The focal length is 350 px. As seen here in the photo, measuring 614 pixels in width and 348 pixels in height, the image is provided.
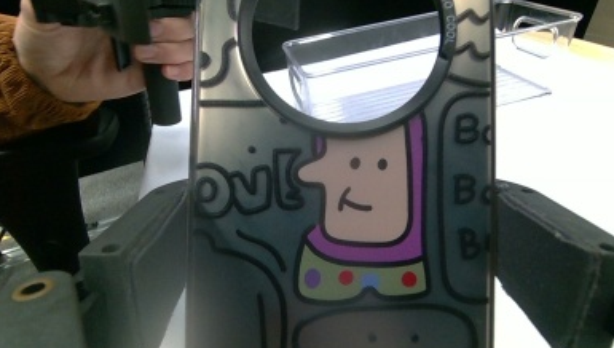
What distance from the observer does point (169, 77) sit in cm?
24.9

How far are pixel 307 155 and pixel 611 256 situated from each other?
0.060 meters

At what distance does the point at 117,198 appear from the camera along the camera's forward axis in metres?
1.697

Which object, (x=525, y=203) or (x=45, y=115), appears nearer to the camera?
(x=525, y=203)

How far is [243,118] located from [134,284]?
4.2cm

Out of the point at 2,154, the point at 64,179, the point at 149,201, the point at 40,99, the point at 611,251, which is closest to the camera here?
the point at 611,251

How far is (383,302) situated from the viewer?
78 millimetres

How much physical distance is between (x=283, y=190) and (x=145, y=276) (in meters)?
0.033

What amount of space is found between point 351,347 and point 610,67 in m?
0.453

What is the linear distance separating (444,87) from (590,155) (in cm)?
26.0

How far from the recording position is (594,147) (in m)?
0.268

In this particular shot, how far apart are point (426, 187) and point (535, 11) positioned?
0.368 meters

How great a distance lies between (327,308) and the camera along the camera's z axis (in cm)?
7.9

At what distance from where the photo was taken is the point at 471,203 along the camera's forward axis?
0.078 metres

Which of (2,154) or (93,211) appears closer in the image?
(2,154)

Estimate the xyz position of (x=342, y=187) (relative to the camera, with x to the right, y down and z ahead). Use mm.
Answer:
(8, 3, 79)

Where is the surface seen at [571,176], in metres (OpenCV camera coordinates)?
(0.189, 0.002, 0.246)

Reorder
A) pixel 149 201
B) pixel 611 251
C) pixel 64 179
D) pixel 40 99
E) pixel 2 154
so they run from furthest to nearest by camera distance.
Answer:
pixel 64 179, pixel 2 154, pixel 40 99, pixel 149 201, pixel 611 251

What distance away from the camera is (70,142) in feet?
1.034

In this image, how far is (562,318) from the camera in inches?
2.74

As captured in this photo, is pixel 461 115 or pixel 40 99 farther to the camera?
pixel 40 99

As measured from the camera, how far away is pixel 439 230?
0.078 meters

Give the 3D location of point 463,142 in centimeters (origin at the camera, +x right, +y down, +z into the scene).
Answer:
(3.6, -0.7, 7.8)
